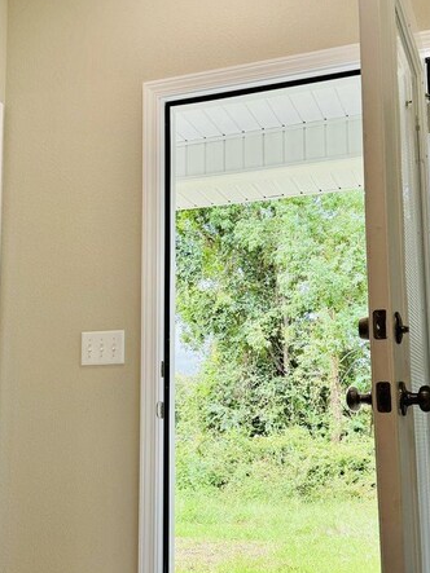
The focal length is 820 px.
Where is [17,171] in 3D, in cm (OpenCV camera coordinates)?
(-71, -42, 294)

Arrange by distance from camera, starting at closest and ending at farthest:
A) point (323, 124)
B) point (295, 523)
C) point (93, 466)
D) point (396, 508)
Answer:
point (396, 508), point (93, 466), point (323, 124), point (295, 523)

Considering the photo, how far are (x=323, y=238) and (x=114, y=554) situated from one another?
5.11 m

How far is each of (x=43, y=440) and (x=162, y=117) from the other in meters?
1.16

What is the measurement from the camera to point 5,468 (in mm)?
2740

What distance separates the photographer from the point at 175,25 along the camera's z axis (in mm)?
2832

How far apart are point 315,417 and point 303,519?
898mm

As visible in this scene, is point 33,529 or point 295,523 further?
point 295,523

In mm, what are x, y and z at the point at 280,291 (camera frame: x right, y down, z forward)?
(572, 48, 7312)

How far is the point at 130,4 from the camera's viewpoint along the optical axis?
2.92 m

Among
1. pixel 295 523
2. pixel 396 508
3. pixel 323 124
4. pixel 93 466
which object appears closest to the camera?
pixel 396 508

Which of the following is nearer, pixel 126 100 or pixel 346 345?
pixel 126 100

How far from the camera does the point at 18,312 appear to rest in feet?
9.30

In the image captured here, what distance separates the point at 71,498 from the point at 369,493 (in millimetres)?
4356

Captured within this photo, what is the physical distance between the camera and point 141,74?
2844mm

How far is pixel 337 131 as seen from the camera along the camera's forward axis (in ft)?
16.1

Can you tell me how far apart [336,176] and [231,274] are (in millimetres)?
2429

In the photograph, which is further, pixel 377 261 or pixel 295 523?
pixel 295 523

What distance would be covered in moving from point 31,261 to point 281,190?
2.97 m

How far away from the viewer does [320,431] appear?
6852mm

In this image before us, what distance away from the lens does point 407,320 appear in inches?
65.0

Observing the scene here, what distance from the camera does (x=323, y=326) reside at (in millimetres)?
7146

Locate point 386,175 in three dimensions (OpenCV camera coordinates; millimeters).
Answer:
(304, -197, 1493)
